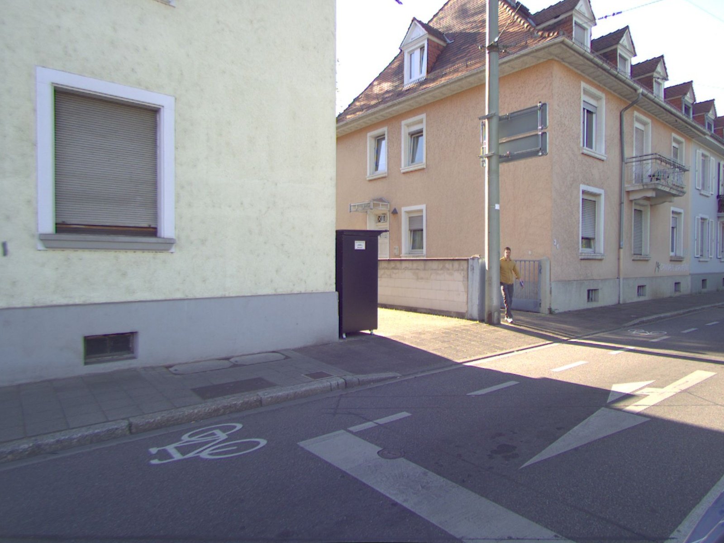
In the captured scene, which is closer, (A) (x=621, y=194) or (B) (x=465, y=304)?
(B) (x=465, y=304)

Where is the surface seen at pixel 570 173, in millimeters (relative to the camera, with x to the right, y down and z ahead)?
(6311, -2847, 13325)

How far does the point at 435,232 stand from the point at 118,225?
11.9 metres

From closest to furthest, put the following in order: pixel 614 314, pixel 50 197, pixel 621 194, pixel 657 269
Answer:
pixel 50 197
pixel 614 314
pixel 621 194
pixel 657 269

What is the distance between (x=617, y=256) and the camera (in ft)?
50.8

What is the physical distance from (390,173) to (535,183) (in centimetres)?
658

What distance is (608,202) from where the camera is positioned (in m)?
15.0

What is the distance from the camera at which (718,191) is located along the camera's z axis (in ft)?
75.7

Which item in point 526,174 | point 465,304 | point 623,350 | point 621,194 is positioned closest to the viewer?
point 623,350

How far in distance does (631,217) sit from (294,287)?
1413 cm

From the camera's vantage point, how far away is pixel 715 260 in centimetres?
2284

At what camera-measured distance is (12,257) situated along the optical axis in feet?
17.6

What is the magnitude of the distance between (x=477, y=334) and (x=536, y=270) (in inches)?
206

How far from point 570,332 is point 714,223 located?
19134 millimetres

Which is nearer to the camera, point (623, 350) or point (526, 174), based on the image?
point (623, 350)

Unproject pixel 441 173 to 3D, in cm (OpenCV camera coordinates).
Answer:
(290, -341, 1604)

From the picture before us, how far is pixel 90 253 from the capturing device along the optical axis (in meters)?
5.81

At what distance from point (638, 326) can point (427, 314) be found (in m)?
5.13

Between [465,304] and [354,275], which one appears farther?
[465,304]

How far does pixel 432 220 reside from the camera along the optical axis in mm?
16477

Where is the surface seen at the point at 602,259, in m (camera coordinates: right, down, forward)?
(8.04, -0.39, 14.71)

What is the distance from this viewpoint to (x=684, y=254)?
64.0 feet

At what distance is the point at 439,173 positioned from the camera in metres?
16.2
